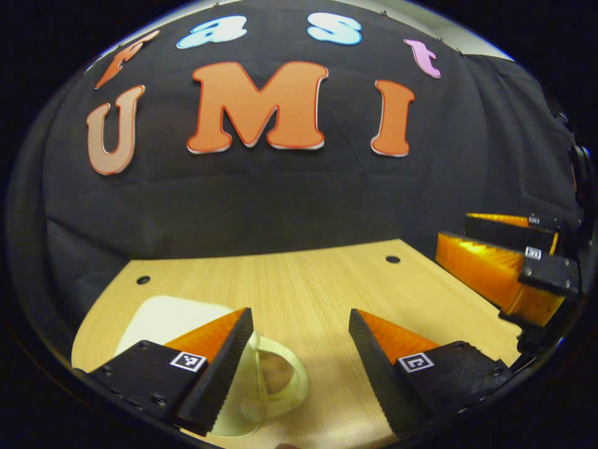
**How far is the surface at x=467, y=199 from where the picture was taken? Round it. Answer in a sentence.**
I'd say 23 inches.

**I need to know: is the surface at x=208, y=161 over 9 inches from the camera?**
Yes.

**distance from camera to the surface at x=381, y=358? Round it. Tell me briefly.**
3 inches from the camera.

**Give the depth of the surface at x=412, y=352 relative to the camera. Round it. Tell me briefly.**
Looks like 3 inches.

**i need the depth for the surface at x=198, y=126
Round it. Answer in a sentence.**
That's 13 inches.

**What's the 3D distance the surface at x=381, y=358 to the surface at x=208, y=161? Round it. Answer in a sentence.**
I'd say 17 inches.

